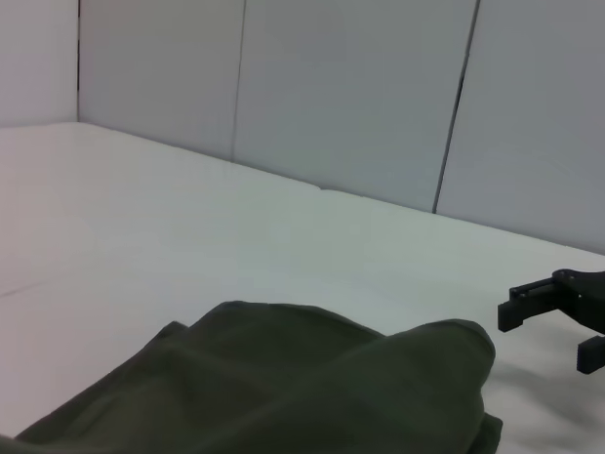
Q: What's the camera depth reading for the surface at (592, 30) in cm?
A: 73.4 cm.
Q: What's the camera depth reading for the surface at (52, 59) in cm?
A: 112.9 cm.
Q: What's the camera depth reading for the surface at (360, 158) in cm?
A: 92.4 cm.
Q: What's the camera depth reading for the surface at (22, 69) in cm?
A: 108.9 cm.
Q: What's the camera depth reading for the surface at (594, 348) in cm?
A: 40.0 cm.
